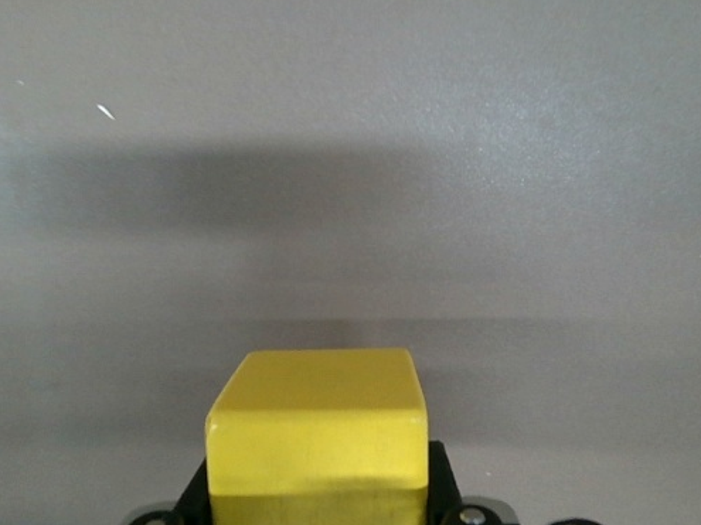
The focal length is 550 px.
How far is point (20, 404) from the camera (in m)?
0.22
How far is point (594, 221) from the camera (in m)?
0.20
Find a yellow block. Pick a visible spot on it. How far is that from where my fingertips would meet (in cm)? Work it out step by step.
Where the fingertips would meet: pixel (327, 469), depth ≈ 16.4 cm
Yellow block: pixel (317, 433), depth ≈ 11.6 cm
Ahead = object depth − fingertip depth = 11.6 − 16.4 = -4.8 cm
Right of the fingertips ≈ 0.1 cm
Down from the fingertips ≈ -2.5 cm
Total distance = √(ahead² + right² + down²) = √((-4.8)² + 0.1² + (-2.5)²) = 5.4 cm
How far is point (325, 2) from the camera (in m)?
0.19
